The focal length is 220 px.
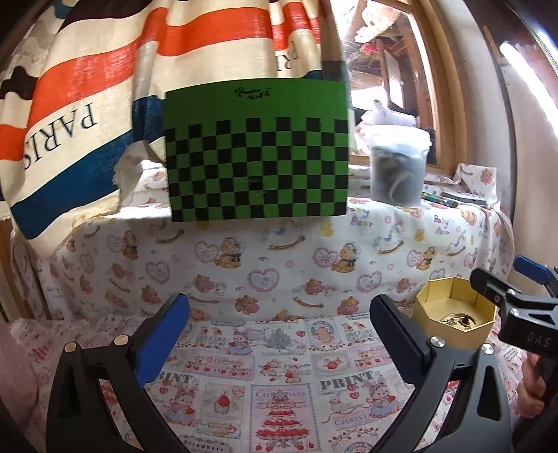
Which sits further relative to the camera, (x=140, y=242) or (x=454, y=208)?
(x=454, y=208)

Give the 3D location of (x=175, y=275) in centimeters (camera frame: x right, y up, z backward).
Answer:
(-12.1, -5.0, -23.1)

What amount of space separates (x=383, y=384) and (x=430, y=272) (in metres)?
0.187

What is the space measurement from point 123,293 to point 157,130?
0.223m

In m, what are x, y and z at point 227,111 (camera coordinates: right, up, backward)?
(-0.043, 0.105, -0.160)

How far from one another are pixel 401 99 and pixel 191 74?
1.008 m

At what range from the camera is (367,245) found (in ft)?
0.767

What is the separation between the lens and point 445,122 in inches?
12.95

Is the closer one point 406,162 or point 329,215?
point 329,215

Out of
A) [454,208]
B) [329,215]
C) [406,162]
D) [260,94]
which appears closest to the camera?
[260,94]

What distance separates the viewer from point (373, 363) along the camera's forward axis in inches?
6.90

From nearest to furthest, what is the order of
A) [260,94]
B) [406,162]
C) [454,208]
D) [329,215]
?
[260,94]
[329,215]
[406,162]
[454,208]

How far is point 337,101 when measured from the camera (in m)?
0.162

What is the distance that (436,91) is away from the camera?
0.313m

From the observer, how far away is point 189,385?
5.86 inches

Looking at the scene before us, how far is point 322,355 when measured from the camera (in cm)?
19.8

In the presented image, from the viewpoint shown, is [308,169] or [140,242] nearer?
[308,169]

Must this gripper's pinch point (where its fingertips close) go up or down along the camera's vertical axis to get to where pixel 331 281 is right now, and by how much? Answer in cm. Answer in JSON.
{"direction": "down", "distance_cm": 2.3}

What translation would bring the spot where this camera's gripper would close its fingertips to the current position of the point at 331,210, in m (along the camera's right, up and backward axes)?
(0.051, 0.056, -0.067)

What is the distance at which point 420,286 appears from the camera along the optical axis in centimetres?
25.9

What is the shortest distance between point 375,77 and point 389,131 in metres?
1.350

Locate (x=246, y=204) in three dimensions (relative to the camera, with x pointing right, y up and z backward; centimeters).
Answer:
(-2.8, 2.5, -19.1)

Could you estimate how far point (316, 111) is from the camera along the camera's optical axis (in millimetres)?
165

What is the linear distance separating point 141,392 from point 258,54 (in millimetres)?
358

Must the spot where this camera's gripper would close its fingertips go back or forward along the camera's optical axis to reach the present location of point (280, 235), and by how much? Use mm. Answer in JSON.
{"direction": "forward", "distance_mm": 94}

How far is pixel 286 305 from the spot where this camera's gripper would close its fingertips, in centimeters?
13.5

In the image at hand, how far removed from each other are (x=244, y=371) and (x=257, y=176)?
0.186m
